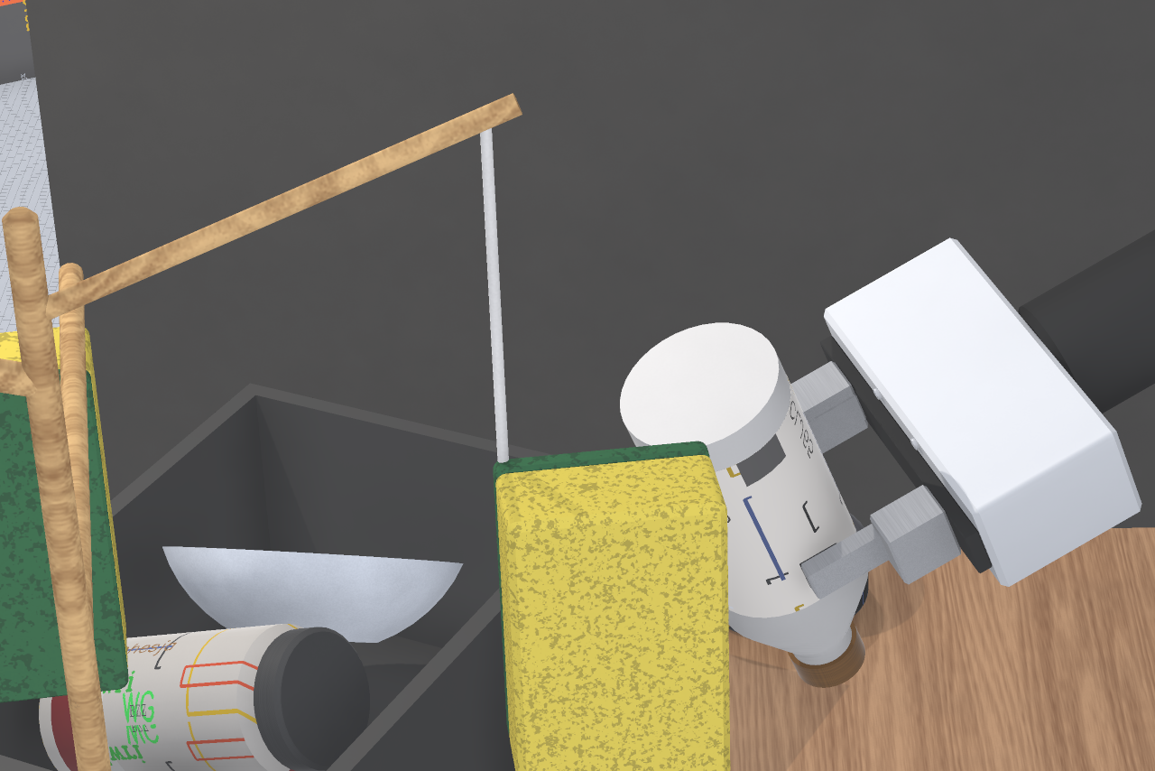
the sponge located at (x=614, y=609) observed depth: 0.79 m
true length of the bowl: 0.11 m
